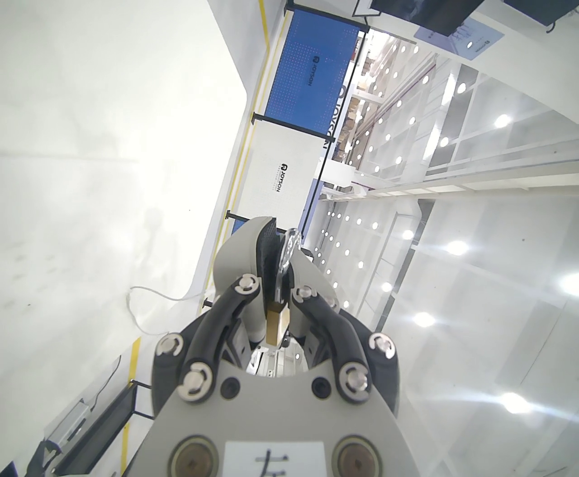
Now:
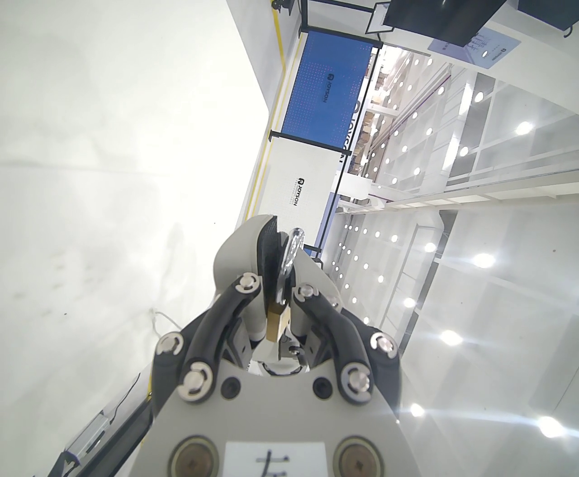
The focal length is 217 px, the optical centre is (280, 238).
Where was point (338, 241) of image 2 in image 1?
[321, 228]
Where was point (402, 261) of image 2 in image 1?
[382, 248]
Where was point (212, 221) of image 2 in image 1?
[190, 206]
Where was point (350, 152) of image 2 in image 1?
[334, 139]
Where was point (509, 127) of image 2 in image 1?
[488, 120]
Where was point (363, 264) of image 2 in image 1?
[345, 251]
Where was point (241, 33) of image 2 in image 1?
[223, 8]
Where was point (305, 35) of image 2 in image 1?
[290, 13]
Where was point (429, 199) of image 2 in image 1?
[409, 188]
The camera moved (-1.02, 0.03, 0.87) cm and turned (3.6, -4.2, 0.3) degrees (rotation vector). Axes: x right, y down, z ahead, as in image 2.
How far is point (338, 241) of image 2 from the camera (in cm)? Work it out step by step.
Match in image 1: (321, 228)
Lens distortion: small
Corrected for the turn = (321, 228) rotated by (-3.6, 4.2, -0.3) degrees = (338, 241)
Shift in x = 338 - 338 = 0 px, too small to triangulate
Depth by eye ~ 692.2 cm
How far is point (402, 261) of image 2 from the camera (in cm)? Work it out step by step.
Match in image 1: (382, 248)
Lens distortion: small
Corrected for the turn = (382, 248) rotated by (-3.6, 4.2, -0.3) degrees = (403, 262)
Shift in x = 403 - 402 = 1 px, too small to triangulate
Depth by eye ~ 510.5 cm
